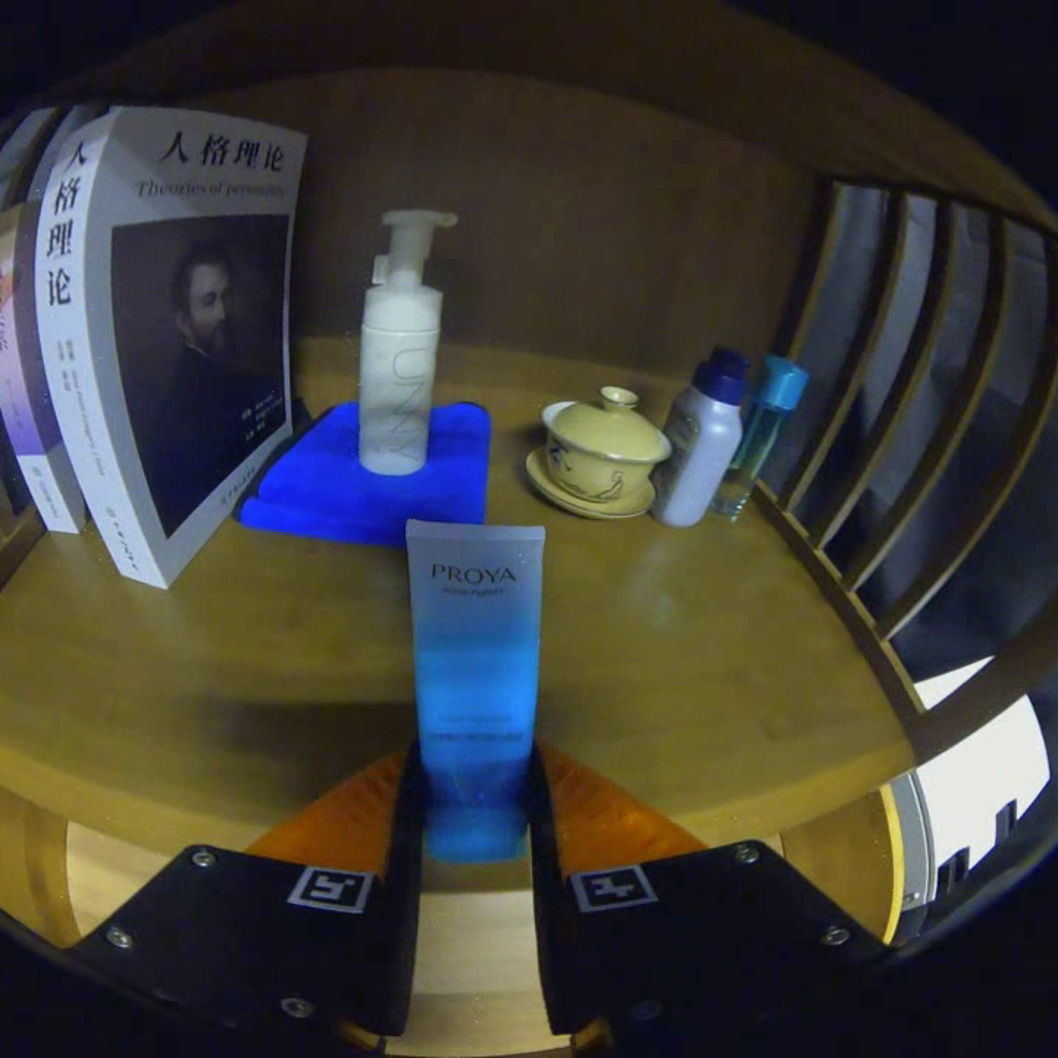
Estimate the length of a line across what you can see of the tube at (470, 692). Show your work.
Physical size: about 3.2 cm
Edges: (414, 690), (537, 695)
Size in pixels = sqrt((537 - 414)^2 + (695 - 690)^2) = 123 px
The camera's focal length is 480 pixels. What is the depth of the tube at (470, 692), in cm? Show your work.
Distance from the camera = focal length * physical size / size in pixels = 480 * 3.2 / 123 = 12.5 cm
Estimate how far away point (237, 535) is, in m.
0.24
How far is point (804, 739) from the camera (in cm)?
17.7
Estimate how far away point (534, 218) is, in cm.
25.1
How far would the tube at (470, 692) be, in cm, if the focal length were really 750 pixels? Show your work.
Distance from the camera = focal length * physical size / size in pixels = 750 * 3.2 / 123 = 19.5 cm
